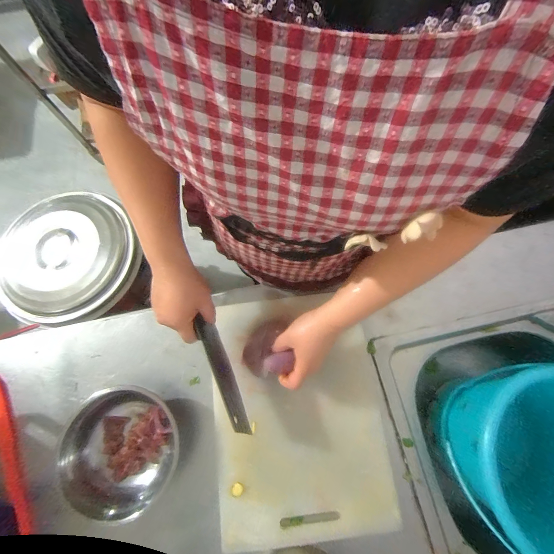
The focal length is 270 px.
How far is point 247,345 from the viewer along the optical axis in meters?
0.489

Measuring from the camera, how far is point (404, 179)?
17.1 centimetres

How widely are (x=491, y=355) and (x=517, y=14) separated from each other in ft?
2.237

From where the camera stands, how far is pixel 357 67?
0.134m

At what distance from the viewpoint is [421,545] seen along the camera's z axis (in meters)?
0.408

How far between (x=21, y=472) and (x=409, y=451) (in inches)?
25.83

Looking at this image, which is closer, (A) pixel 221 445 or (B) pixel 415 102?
(B) pixel 415 102

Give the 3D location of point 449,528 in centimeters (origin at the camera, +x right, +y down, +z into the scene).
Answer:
(28.1, 40.9, 44.3)

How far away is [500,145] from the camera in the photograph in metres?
0.154

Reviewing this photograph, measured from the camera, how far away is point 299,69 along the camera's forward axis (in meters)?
0.140

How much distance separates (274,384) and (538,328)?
0.507 metres

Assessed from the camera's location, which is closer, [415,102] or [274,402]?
[415,102]

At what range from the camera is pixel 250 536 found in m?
0.425

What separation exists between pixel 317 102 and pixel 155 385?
50.9cm

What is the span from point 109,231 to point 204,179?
649mm

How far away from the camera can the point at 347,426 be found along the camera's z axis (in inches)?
18.07

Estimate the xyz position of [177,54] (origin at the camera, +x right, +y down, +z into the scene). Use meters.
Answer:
(-0.051, -0.115, 0.141)

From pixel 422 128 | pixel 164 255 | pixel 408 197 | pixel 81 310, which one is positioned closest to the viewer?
pixel 422 128

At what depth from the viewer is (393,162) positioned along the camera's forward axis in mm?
163

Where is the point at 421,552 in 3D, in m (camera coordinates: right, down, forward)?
(0.214, 0.408, 0.404)

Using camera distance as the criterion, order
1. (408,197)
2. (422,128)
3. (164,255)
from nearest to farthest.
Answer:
(422,128) → (408,197) → (164,255)

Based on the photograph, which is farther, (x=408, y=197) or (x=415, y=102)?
(x=408, y=197)

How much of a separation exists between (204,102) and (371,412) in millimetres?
497
